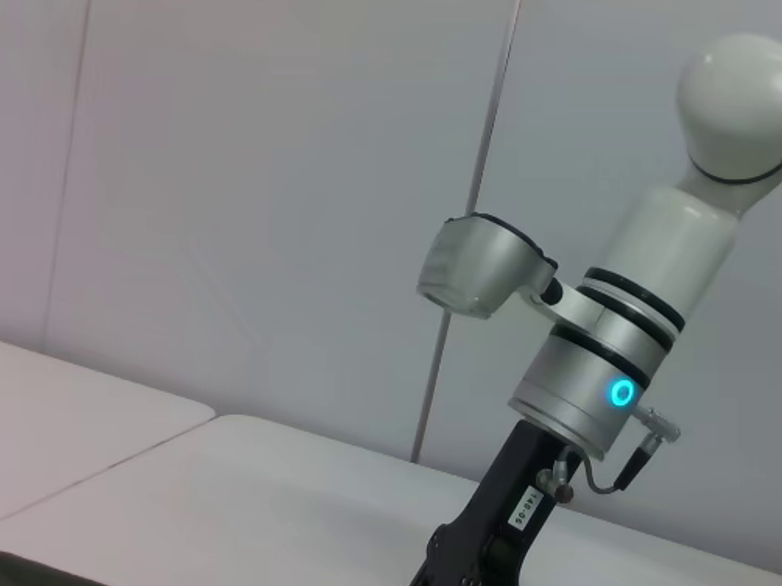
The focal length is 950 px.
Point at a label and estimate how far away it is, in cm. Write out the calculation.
Position in the image: (525, 508)
Opposite edges: (514, 527), (536, 490)
Apparent span = √((536 - 514)² + (527 - 490)²) = 43 px
Actual span ≈ 2.1 cm
Depth = focal length × actual span / apparent span = 950 × 2.1 / 43 = 46.4 cm
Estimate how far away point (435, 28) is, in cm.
75.5
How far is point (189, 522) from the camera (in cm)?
62.2
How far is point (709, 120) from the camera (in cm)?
44.3
